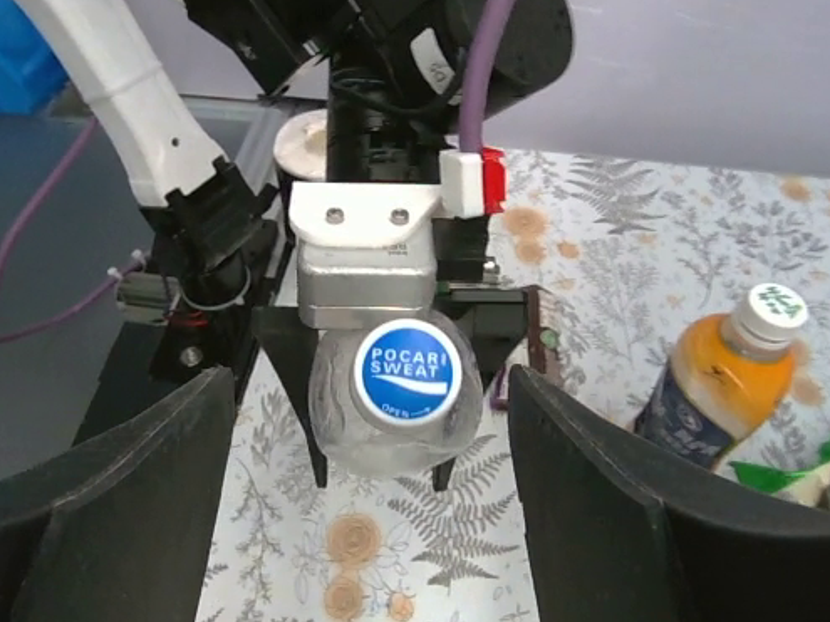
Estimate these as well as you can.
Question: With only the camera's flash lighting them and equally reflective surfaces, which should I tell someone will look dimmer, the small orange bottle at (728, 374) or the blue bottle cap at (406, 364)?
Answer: The small orange bottle.

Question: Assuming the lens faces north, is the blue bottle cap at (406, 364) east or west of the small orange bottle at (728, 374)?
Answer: West.

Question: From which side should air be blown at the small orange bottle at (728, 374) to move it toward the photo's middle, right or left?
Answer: Right.

